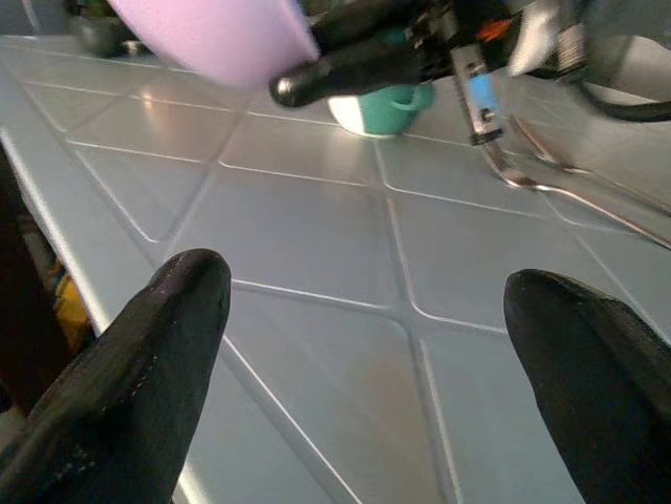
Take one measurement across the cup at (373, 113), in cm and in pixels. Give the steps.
True size ≈ 7.2 cm
Edge pixels: (337, 120), (432, 103)
Size in pixels = √((432 − 337)² + (120 − 103)²) = 97 px
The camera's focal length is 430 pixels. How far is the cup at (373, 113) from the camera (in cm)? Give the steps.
Depth = focal length × true size / size in pixels = 430 × 7.2 / 97 = 31.9 cm
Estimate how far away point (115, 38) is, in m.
0.450
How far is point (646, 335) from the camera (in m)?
0.068
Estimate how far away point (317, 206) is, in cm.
22.7
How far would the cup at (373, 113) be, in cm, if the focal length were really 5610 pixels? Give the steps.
Depth = focal length × true size / size in pixels = 5610 × 7.2 / 97 = 416.4 cm
